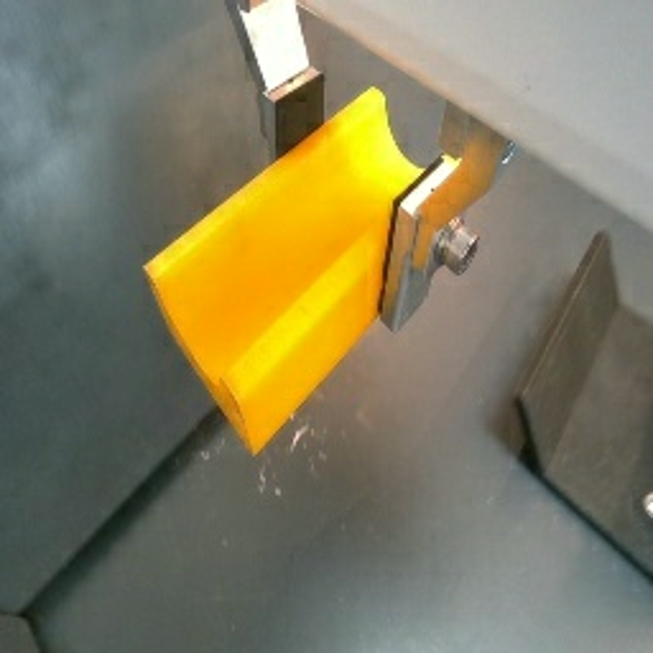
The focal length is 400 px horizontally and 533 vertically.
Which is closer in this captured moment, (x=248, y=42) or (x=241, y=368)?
(x=241, y=368)

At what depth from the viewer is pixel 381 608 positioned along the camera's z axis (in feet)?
0.597

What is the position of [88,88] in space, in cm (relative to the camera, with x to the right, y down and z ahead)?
(-11.1, -8.7, 18.9)

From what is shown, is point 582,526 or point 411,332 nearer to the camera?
point 582,526

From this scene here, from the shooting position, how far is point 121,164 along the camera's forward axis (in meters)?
0.196

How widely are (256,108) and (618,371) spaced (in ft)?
0.801

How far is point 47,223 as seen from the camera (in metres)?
0.179

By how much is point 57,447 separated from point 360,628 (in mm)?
150

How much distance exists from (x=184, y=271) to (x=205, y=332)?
0.050 ft

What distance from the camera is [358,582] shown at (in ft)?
0.612

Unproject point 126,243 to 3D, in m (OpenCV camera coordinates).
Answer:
(-0.095, -0.032, 0.196)

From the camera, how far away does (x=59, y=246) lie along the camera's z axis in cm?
18.1

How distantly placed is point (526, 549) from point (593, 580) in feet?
0.100

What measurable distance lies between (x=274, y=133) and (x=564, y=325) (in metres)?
0.173

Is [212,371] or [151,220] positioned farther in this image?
[151,220]

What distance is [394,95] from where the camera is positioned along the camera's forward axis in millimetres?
297

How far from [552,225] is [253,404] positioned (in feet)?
0.935

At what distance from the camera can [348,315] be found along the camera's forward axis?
126mm

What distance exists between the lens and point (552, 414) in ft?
0.680

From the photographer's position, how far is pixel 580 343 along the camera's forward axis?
22.5 centimetres

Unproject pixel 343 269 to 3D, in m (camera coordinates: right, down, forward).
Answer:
(0.007, -0.014, 0.121)

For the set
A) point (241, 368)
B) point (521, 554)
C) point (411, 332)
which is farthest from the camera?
point (411, 332)

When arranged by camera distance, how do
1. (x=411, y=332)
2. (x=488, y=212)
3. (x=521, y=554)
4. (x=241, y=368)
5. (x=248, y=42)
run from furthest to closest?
(x=488, y=212)
(x=411, y=332)
(x=521, y=554)
(x=248, y=42)
(x=241, y=368)
